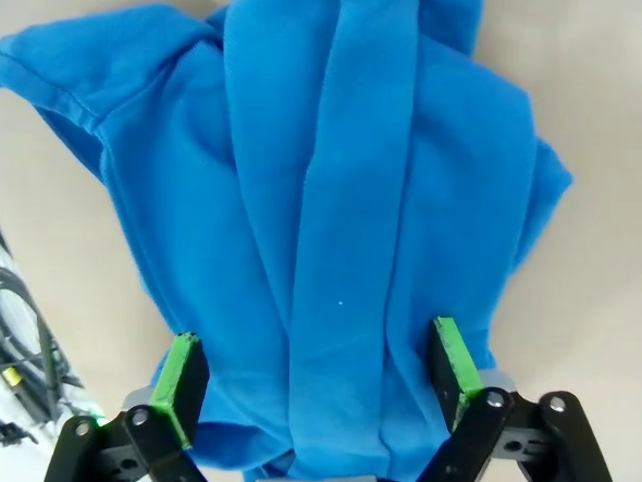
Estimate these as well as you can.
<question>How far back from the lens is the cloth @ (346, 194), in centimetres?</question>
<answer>It's 11.0 centimetres away.</answer>
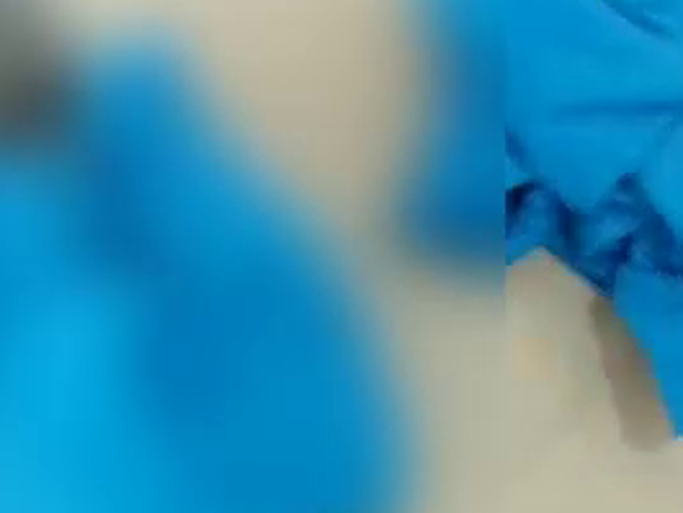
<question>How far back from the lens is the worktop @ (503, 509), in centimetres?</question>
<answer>It's 44.5 centimetres away.</answer>
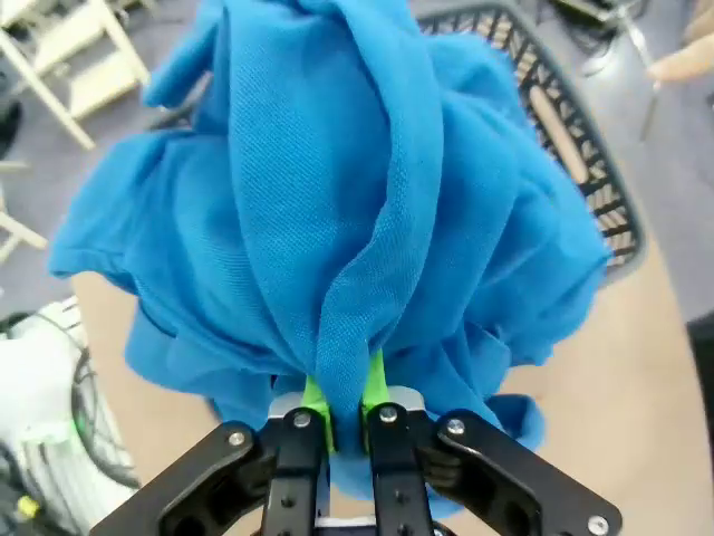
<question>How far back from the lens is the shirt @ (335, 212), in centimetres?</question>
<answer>It's 10.7 centimetres away.</answer>
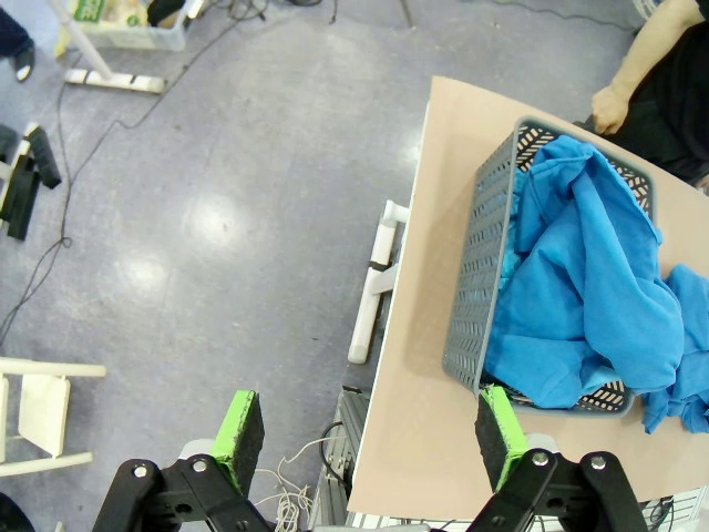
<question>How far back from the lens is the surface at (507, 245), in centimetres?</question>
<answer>It's 42.4 centimetres away.</answer>
